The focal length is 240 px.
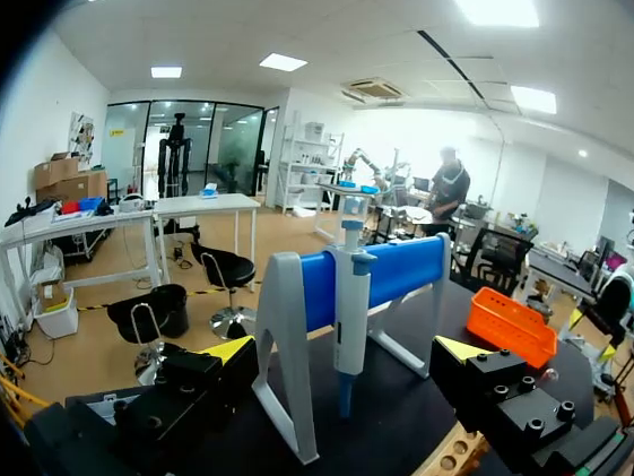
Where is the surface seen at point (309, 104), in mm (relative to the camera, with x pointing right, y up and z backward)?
(-228, 2777, -4455)

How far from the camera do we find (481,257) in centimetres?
225.3

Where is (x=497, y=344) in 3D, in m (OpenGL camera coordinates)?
(0.463, -0.273, -0.446)

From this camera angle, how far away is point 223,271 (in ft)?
3.968

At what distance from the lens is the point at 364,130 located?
5.341 meters

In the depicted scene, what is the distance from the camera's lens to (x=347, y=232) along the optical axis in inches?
7.93

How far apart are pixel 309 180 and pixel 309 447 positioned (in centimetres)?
478.3

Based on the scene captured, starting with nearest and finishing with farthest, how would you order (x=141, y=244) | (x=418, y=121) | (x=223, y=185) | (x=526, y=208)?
1. (x=141, y=244)
2. (x=526, y=208)
3. (x=418, y=121)
4. (x=223, y=185)

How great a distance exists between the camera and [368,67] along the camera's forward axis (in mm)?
2732

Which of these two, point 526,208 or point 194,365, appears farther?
point 526,208

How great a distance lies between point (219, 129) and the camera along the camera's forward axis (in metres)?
4.860

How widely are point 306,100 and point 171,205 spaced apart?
3983mm

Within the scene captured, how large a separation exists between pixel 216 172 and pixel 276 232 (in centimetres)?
286.5

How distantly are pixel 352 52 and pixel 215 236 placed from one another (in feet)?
9.886

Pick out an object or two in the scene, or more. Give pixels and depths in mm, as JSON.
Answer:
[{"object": "pipette", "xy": [349, 319], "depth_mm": 199}]

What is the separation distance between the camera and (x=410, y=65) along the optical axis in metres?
2.323

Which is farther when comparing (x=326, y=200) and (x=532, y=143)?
(x=326, y=200)

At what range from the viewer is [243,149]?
5378mm
